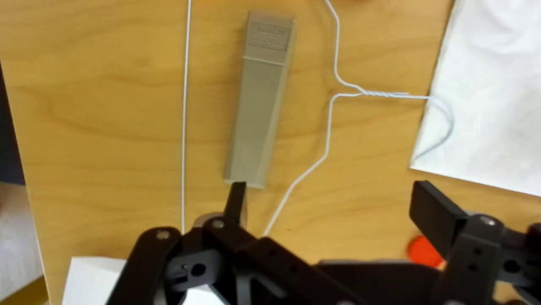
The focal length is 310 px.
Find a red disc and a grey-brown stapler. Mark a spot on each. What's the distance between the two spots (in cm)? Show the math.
Red disc: at (424, 252), depth ≈ 27.9 cm
Grey-brown stapler: at (262, 101), depth ≈ 24.6 cm
Difference across the image ≈ 19.4 cm
Depth difference = 27.9 - 24.6 = 3.3 cm
Straight-line distance = sqrt(difference across the image^2 + depth difference^2) = sqrt(19.4^2 + 3.3^2) = 19.7 cm
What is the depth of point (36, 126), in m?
0.264
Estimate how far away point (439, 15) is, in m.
0.260
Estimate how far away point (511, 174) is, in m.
0.275
